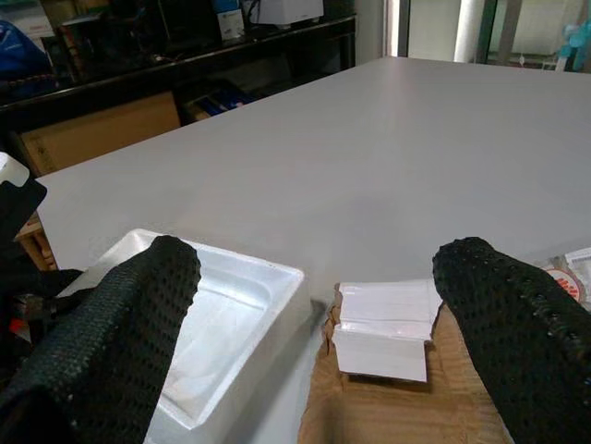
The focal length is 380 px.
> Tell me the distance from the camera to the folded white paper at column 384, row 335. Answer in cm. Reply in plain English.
About 19.0cm.
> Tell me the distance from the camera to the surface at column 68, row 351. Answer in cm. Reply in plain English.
About 5.8cm.
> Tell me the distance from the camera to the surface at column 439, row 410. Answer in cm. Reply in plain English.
About 16.6cm.
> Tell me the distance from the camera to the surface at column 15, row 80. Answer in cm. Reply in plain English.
About 105.0cm.
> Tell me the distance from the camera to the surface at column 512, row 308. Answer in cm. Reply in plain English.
About 7.1cm.
